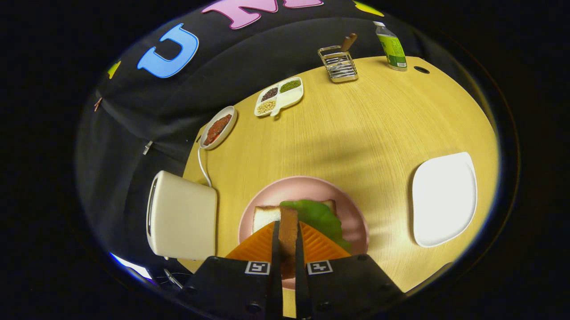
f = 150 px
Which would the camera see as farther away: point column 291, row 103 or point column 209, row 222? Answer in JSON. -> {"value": "point column 291, row 103"}
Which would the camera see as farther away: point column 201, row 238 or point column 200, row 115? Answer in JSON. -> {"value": "point column 200, row 115"}
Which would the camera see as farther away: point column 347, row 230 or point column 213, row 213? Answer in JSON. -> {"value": "point column 213, row 213"}
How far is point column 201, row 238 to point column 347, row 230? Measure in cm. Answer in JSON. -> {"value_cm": 28}
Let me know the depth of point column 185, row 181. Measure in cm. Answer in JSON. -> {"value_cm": 24}
